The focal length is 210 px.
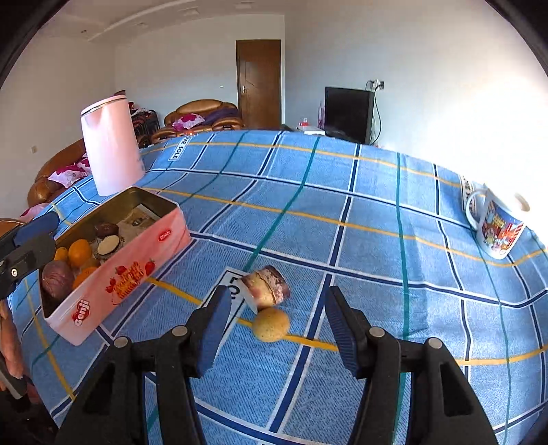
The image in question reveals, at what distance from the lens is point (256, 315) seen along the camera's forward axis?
15.1 centimetres

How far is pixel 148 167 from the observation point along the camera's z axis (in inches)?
17.75

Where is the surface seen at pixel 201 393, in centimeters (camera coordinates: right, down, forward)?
(-5.2, 11.0, 11.0)

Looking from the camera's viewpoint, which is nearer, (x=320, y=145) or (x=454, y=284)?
(x=454, y=284)

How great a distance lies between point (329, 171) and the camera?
336mm

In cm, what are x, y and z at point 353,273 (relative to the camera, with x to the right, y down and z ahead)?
(7.5, 3.7, 19.5)

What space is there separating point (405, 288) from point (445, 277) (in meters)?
0.065

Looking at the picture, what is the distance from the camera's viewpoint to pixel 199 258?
212 millimetres

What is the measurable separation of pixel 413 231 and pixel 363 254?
95 mm

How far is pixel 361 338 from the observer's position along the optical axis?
0.074 metres

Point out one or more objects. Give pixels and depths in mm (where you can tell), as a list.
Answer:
- small yellow round fruit [271, 324]: 138 mm
- tall pink kettle [111, 145]: 314 mm
- dark purple fruit [57, 279]
- pink tin [120, 281]: 160 mm
- table [343, 192]: 314 mm
- picture mug [498, 228]

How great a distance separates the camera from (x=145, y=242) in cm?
17.9

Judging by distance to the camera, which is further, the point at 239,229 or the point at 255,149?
the point at 255,149

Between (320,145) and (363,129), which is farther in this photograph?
(363,129)

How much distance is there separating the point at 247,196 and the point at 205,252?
0.125 meters

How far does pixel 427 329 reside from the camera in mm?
134

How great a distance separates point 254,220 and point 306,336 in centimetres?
16.0

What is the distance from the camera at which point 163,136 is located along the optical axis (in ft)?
9.219
